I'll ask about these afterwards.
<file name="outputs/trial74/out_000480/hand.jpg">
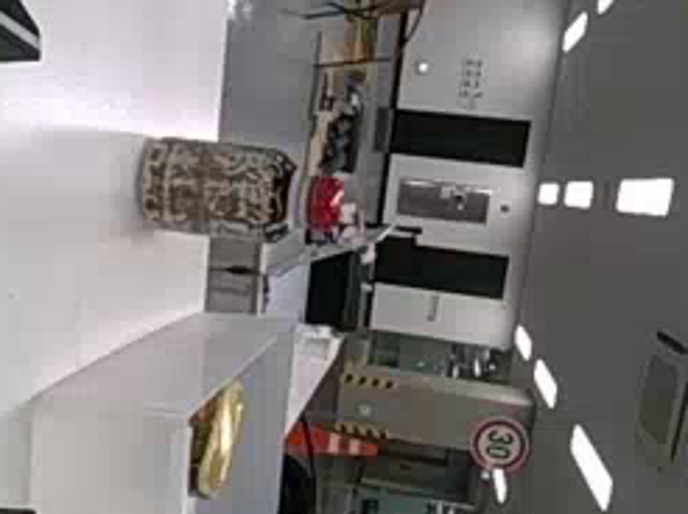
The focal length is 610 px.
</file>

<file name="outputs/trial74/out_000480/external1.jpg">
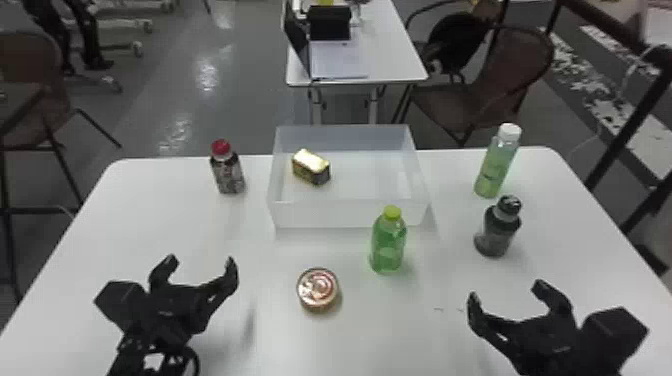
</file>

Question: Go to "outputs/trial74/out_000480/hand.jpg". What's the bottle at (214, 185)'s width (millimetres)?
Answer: 60 millimetres

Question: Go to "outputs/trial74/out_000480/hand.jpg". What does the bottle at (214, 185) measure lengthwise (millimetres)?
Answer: 104 millimetres

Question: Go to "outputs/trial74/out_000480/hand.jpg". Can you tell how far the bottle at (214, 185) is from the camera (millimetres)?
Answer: 394 millimetres

